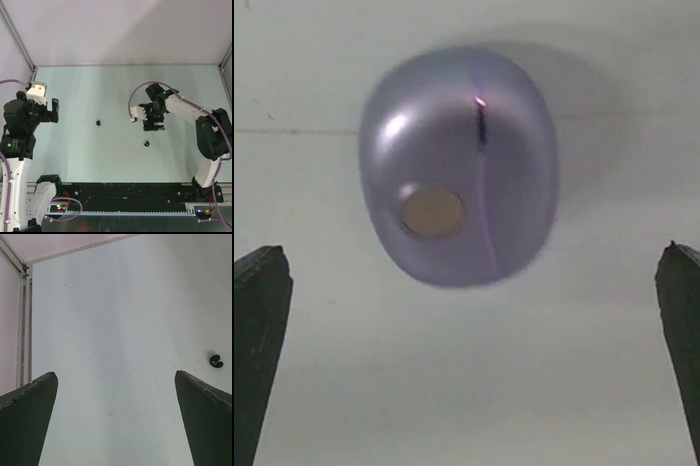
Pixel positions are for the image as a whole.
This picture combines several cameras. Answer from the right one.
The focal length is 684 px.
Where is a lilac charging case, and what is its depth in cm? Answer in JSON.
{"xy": [458, 167], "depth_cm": 15.6}
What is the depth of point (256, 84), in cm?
16.5
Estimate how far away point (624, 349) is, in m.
0.237
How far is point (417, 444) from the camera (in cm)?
25.2
